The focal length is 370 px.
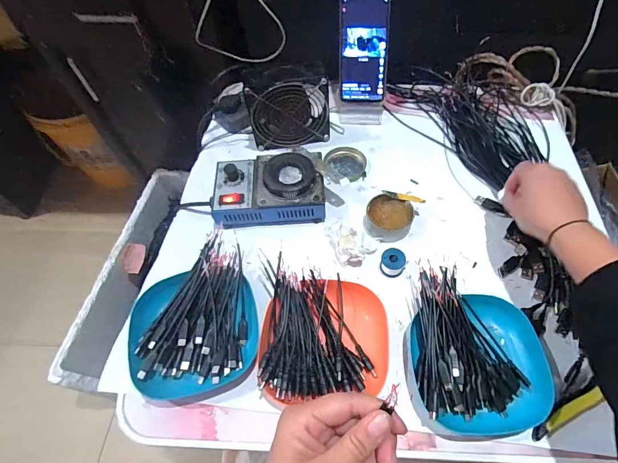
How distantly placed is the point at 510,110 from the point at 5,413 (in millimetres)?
1327

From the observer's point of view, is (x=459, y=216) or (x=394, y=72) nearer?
(x=459, y=216)

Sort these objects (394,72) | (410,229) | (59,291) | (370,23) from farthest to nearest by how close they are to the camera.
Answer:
(59,291), (394,72), (370,23), (410,229)

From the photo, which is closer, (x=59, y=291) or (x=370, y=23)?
(x=370, y=23)

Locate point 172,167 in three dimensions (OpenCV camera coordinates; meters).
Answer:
(-0.350, -0.165, 1.000)

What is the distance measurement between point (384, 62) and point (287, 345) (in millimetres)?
457

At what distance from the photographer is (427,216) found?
51.6 cm

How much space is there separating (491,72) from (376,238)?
15.29 inches

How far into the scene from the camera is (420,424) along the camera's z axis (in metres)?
0.376

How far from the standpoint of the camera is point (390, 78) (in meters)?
0.669

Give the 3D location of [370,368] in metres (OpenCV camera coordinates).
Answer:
(0.067, 0.149, 0.401)

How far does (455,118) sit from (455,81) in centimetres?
8.7

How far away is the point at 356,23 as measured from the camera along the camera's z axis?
1.880ft

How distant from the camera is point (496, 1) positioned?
57.3 centimetres

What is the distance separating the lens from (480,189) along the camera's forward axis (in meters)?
0.529

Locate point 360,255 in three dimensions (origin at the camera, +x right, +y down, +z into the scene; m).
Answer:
(0.066, 0.030, 0.469)

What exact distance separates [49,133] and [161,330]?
1.018 m

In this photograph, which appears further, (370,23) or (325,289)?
(370,23)

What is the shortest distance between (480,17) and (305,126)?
0.339 meters

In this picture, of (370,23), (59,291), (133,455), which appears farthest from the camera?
(59,291)

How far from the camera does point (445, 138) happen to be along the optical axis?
590 millimetres

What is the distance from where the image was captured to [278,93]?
0.543 meters

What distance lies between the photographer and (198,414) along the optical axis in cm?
40.4
